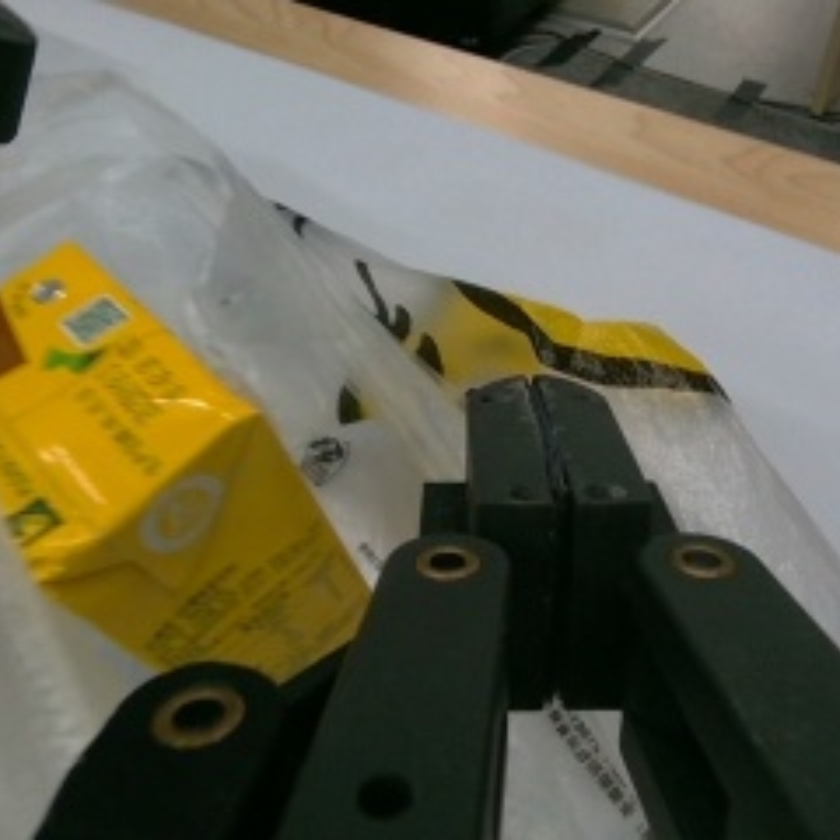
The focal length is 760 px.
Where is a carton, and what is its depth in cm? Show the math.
Pixel: (113, 474)
Edge pixels: (25, 557), (257, 406)
Apparent span = √((257 − 25)² + (557 − 406)²) = 277 px
Physical span ≈ 3.8 cm
Depth = focal length × physical span / apparent span = 760 × 3.8 / 277 = 10.4 cm
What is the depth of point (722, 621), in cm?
6.4
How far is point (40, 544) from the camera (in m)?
0.108
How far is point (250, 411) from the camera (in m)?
0.118
